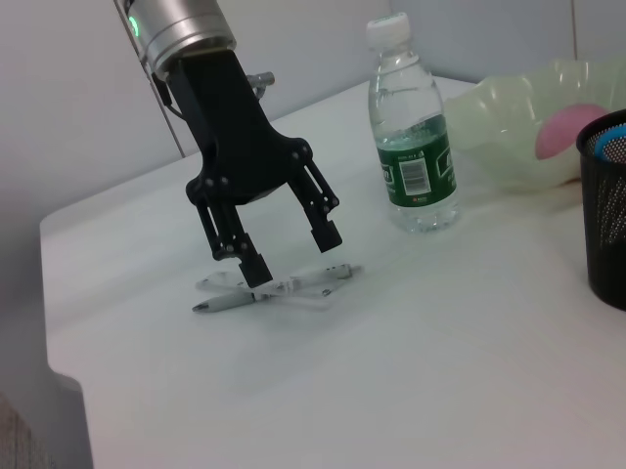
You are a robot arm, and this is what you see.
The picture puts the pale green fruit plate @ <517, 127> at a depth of 62.4 cm.
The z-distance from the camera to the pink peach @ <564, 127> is 50.5 cm.
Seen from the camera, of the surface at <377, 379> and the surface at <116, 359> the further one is the surface at <116, 359>.
